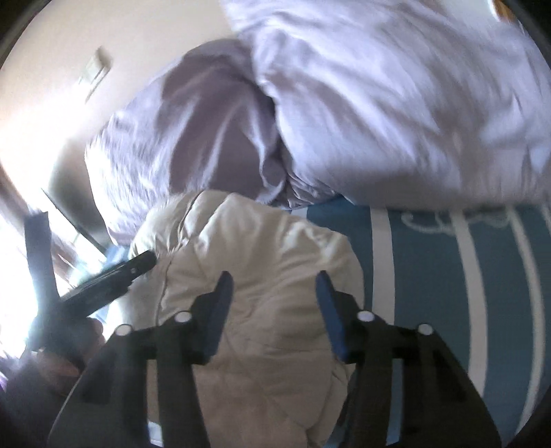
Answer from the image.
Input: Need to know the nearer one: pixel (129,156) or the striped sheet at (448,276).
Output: striped sheet at (448,276)
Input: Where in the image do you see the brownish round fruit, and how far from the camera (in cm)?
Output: No brownish round fruit in view.
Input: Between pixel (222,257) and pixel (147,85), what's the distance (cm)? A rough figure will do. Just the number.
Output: 45
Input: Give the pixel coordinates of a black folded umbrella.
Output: Not in this picture.
